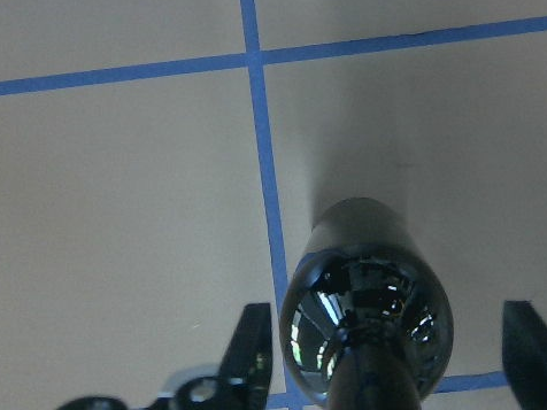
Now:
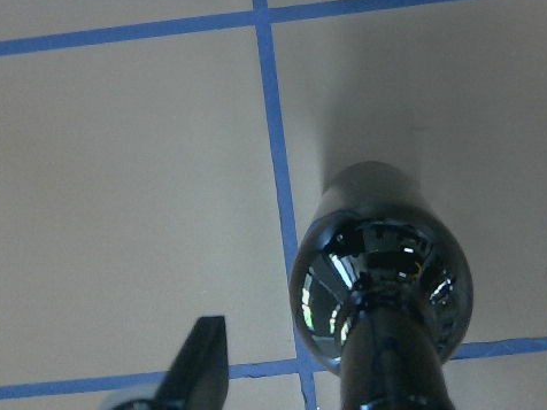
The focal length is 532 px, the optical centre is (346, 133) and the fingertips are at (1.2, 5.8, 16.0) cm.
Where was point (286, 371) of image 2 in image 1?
[276, 405]
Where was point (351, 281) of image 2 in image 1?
[337, 319]
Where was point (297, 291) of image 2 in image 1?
[286, 327]
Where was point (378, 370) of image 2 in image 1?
[361, 403]
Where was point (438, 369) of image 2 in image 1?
[417, 403]
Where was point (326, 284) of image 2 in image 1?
[315, 321]
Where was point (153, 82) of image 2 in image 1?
[149, 121]
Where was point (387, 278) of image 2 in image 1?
[372, 316]
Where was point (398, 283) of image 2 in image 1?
[381, 320]
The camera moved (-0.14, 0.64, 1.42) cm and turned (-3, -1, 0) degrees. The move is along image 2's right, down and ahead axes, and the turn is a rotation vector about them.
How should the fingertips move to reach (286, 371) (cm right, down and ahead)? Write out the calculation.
Match in image 1: (276, 405)
Lens distortion: small
With the camera's turn undone = (276, 405) rotated by (3, 1, 0) degrees = (287, 370)
Shift in x = 287 - 286 = 1 px, too small to triangulate
Depth by eye ≈ 36.8 cm
Right of the camera = (x - centre x) × depth / focal length = (286 - 346) × 36.8 / 532 = -4.2 cm
Down from the camera = (y - centre y) × depth / focal length = (371 - 133) × 36.8 / 532 = 16.5 cm
From the fingertips = (right, down, depth) - fingertips = (-4.2, 16.5, 36.8) - (1.2, 5.8, 16.0) = (-5.4, 10.7, 20.8) cm
Between the fingers? no
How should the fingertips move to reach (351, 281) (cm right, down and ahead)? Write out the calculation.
Match in image 1: (337, 319)
Lens distortion: small
With the camera's turn undone = (337, 319) rotated by (3, 1, 0) degrees = (346, 288)
Shift in y = 288 - 281 = 7 px, too small to triangulate
Depth by eye ≈ 18.2 cm
Right of the camera = (x - centre x) × depth / focal length = (351 - 346) × 18.2 / 532 = 0.2 cm
Down from the camera = (y - centre y) × depth / focal length = (281 - 133) × 18.2 / 532 = 5.1 cm
From the fingertips = (right, down, depth) - fingertips = (0.2, 5.1, 18.2) - (1.2, 5.8, 16.0) = (-1.0, -0.7, 2.2) cm
Between the fingers? no
